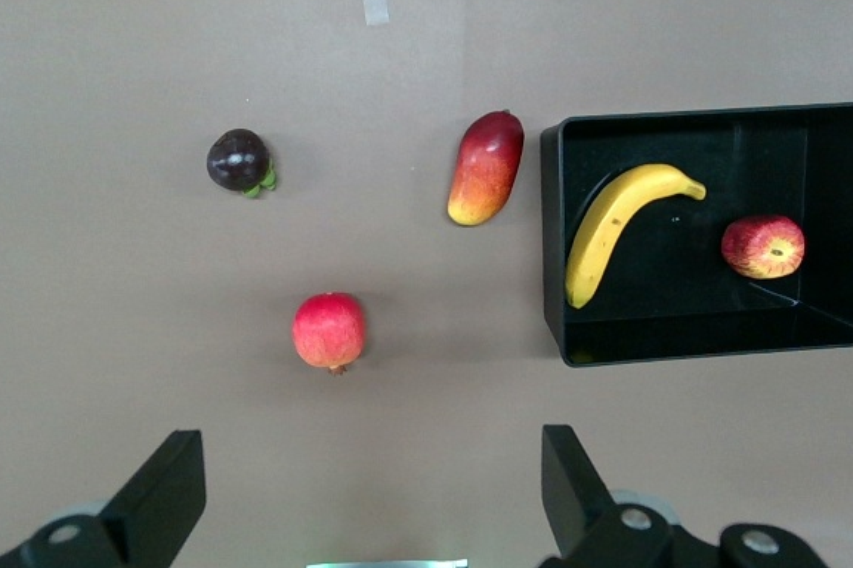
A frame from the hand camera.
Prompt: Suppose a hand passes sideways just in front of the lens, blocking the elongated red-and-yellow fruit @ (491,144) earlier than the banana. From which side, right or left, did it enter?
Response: left

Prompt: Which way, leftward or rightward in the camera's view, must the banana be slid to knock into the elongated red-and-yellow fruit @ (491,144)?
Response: leftward

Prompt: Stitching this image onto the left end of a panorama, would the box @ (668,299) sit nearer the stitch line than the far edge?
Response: yes

